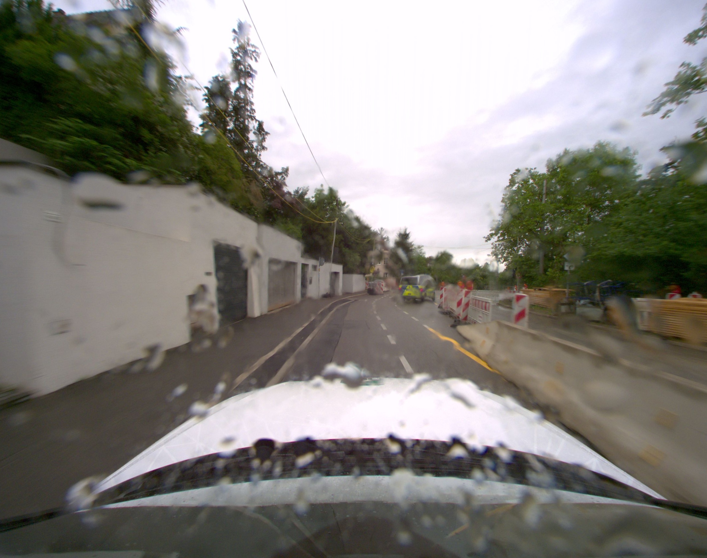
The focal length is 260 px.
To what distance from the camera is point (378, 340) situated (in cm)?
686

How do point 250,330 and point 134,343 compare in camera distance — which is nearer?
point 134,343

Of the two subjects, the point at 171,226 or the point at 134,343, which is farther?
the point at 171,226

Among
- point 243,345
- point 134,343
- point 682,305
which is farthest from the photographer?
point 682,305

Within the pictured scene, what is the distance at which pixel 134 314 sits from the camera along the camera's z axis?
435 centimetres

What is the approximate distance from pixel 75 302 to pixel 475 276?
57.6 metres

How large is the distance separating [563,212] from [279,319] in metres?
24.3

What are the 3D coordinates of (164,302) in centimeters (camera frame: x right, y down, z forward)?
(-369, 46, 503)

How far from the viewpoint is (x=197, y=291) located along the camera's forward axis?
241 inches

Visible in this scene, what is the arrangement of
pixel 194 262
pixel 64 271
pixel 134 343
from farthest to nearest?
pixel 194 262 → pixel 134 343 → pixel 64 271

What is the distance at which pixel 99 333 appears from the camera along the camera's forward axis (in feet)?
12.2

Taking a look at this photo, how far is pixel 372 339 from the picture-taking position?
6.96 m

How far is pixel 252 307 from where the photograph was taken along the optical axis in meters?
9.53

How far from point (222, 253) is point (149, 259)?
2910 millimetres

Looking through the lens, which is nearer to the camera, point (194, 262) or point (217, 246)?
point (194, 262)

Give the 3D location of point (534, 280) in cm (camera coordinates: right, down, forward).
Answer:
(1492, 23, 2238)

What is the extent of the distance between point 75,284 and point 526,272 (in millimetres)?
27816

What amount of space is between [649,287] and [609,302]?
1428 mm

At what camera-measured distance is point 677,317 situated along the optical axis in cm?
725

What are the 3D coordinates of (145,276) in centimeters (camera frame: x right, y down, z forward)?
(-374, -1, 464)

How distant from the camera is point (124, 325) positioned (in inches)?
163

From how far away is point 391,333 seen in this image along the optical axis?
767 centimetres

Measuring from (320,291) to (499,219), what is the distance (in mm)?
20936
